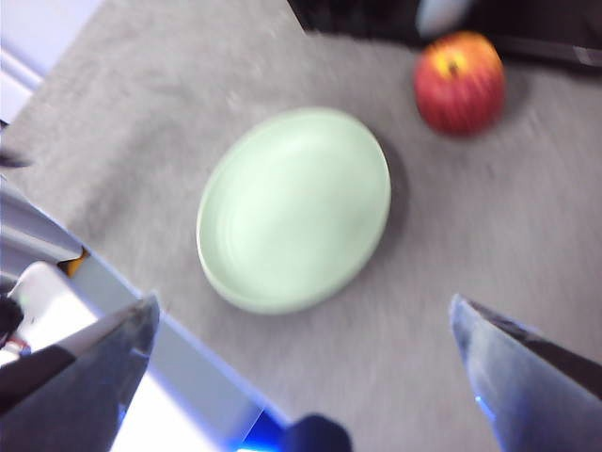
Query: What's the 3D distance the spot at column 226, row 143 to the spot at column 214, row 251?
1. 14 cm 2. 27 cm
Result: 1. 14 cm
Query: State how much farther from the camera the spot at column 213, row 360 is than the spot at column 573, row 428.
1. 59 cm 2. 31 cm
Result: 2. 31 cm
Query: How far back is the spot at column 86, row 244 relative to the spot at column 214, row 251, as seen by the camera?
1. 10 cm 2. 18 cm
Result: 1. 10 cm
Query: Camera distance of the spot at column 476, row 77?
1. 18 cm 2. 32 cm
Result: 2. 32 cm
